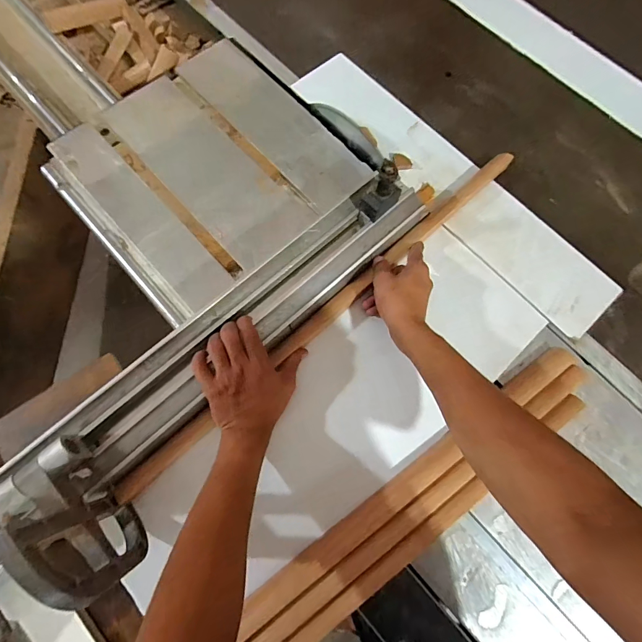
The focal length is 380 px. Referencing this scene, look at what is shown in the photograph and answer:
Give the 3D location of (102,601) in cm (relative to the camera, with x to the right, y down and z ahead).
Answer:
(-26.2, 33.6, 45.0)

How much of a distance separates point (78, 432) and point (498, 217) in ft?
2.039

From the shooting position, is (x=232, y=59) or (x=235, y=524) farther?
(x=232, y=59)

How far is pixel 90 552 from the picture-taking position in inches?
13.74

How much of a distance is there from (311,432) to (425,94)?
1.989 ft

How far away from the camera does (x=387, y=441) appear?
48.1 centimetres

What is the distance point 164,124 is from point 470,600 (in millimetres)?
784

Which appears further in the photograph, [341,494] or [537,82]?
[537,82]

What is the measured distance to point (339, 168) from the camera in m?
0.593

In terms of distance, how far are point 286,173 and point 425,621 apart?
0.626 m

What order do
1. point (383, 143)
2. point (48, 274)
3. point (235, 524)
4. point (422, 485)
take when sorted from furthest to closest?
point (48, 274)
point (383, 143)
point (422, 485)
point (235, 524)

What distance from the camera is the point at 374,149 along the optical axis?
0.580 metres

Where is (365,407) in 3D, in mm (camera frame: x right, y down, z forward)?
(58, 114, 493)

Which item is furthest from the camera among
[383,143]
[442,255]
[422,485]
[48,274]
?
[48,274]

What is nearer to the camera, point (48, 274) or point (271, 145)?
point (271, 145)

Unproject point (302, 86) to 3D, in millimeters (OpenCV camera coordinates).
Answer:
(-32, -395, 634)

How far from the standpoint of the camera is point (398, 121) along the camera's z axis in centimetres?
62.5

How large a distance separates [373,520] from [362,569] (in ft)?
0.171

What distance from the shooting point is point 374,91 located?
24.50 inches

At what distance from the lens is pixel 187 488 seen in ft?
1.536

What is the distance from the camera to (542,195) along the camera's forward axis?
58.7cm

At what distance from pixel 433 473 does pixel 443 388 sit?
0.123 metres

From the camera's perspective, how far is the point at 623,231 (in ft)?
1.908
